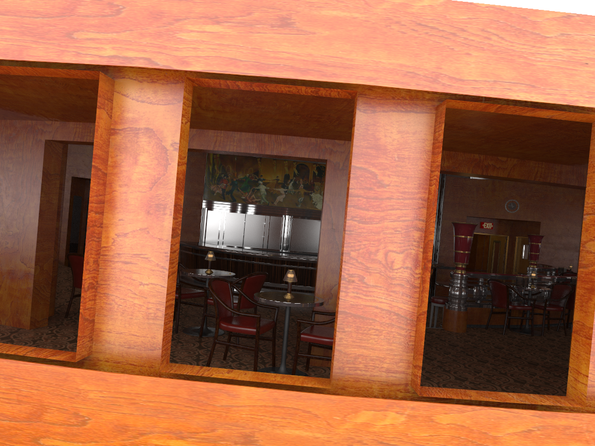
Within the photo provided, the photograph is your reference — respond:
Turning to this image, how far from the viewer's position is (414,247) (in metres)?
2.64

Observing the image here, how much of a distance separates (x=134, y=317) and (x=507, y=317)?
6.54 metres

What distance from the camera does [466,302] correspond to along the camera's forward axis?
8.16 meters

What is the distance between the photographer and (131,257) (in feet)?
8.80

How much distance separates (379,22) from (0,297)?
5.19 meters

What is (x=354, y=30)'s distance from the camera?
7.89 feet

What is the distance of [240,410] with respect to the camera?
2.44 m

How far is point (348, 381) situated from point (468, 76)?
5.28 ft

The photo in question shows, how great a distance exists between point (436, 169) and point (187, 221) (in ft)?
39.4

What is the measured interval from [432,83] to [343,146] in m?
2.68

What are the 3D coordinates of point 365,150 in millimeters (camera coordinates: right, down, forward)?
(346, -409, 2630)

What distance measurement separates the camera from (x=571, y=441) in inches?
97.6

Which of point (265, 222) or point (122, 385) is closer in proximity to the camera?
point (122, 385)

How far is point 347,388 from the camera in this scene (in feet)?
8.68

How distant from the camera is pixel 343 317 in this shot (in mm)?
2641

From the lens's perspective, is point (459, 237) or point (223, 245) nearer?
point (459, 237)

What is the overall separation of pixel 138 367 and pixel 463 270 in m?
6.01

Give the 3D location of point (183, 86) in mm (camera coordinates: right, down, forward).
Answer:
(-588, -739, 2655)

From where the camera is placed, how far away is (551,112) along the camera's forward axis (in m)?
2.55

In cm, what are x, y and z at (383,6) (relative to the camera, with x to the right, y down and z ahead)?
(40, -105, 240)

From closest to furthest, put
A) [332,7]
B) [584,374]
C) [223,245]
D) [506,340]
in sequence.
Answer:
[332,7]
[584,374]
[506,340]
[223,245]

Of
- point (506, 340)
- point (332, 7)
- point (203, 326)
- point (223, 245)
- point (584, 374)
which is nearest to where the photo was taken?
point (332, 7)

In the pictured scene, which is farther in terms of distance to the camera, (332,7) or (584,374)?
(584,374)
